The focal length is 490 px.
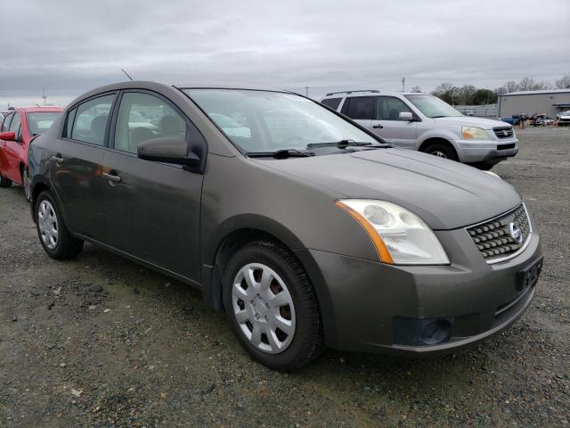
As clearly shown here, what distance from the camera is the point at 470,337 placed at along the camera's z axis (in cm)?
234

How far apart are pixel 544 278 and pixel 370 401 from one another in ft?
8.01

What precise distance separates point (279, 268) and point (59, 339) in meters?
1.66

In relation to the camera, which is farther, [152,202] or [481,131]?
[481,131]

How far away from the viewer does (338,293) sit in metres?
2.35

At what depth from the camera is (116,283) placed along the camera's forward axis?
4.17 meters

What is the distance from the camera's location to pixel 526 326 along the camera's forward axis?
3.28m

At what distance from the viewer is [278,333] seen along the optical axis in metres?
2.70

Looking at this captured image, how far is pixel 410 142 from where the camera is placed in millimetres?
9828

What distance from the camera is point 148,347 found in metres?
3.07

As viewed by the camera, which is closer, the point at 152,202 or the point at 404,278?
the point at 404,278

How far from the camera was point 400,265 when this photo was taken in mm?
2238

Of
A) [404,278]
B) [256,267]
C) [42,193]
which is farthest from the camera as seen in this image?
[42,193]

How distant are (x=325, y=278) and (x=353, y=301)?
171 mm

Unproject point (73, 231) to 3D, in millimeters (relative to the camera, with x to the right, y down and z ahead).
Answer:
(-1866, 153, 4312)

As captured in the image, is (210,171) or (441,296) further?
(210,171)

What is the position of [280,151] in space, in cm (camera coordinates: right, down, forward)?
(-3, -39, 304)

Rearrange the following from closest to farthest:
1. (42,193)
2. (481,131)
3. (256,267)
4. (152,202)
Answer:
(256,267) → (152,202) → (42,193) → (481,131)

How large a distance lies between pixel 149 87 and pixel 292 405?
7.93 feet

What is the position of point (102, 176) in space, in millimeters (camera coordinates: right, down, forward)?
(-1383, -281, 3713)

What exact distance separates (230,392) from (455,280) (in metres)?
1.29

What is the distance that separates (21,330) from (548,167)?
12598mm

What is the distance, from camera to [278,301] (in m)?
2.61
